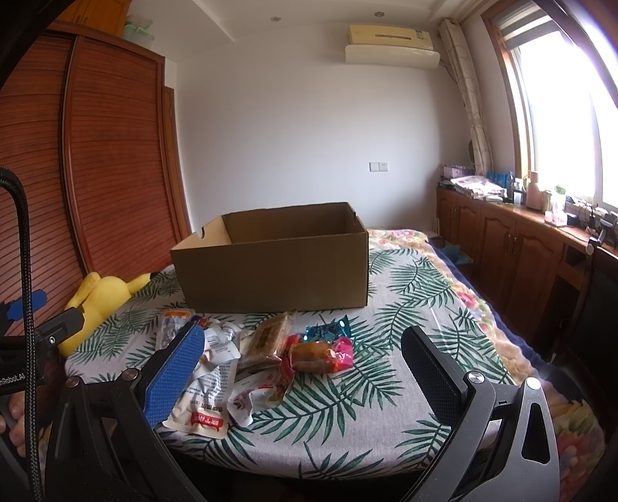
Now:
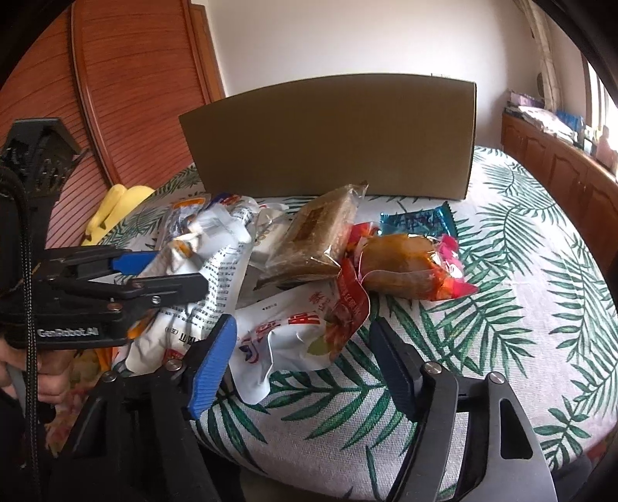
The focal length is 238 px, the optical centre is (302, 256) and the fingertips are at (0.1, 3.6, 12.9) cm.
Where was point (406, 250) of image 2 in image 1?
[313, 350]
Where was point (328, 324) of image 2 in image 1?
[277, 388]
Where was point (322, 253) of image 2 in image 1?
[272, 354]
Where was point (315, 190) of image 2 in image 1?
[266, 309]
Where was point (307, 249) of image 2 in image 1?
[264, 352]
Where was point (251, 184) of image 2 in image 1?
[223, 305]
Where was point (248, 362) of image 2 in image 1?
[239, 409]
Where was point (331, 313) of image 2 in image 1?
[278, 383]
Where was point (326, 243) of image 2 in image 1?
[274, 349]
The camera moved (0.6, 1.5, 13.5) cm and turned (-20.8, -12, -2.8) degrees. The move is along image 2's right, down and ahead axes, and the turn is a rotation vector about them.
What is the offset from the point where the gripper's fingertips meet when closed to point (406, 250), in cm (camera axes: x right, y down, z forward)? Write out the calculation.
Match in image 1: (313, 350)
Lens distortion: too large to triangulate
Depth by eye ≈ 11.7 cm
Right of the camera ≈ 5.4 cm
Down from the camera ≈ -0.3 cm
Offset = (right, down, depth) - fingertips = (5.4, -0.3, 11.7) - (0.1, 3.6, 12.9) = (5.3, -3.9, -1.2) cm
Would closing now pinch that exact spot? no
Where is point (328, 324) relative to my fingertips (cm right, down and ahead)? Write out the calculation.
Match in image 1: (277, 388)
Lens distortion: too large to triangulate
Depth by eye ≈ 11.2 cm
Right of the camera = (x - centre x) * depth / focal length = (328 - 302) * 11.2 / 238 = 1.2 cm
Down from the camera = (y - centre y) * depth / focal length = (324 - 256) * 11.2 / 238 = 3.2 cm
Offset = (right, down, depth) - fingertips = (1.2, 3.2, 11.2) - (0.1, 3.6, 12.9) = (1.1, -0.4, -1.7) cm
Would closing now pinch that exact spot? yes
